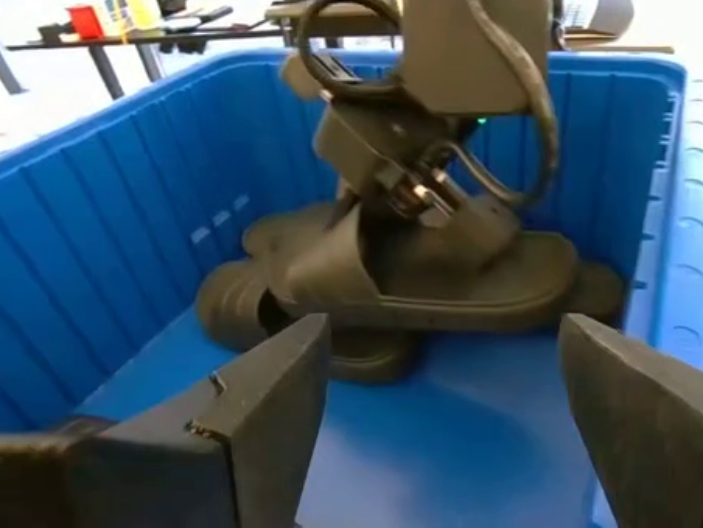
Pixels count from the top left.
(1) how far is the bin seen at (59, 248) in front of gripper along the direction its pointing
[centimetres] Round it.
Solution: 23 centimetres
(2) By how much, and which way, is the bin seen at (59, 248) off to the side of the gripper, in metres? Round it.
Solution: 0.24 metres to the left
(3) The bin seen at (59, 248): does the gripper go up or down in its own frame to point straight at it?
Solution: down
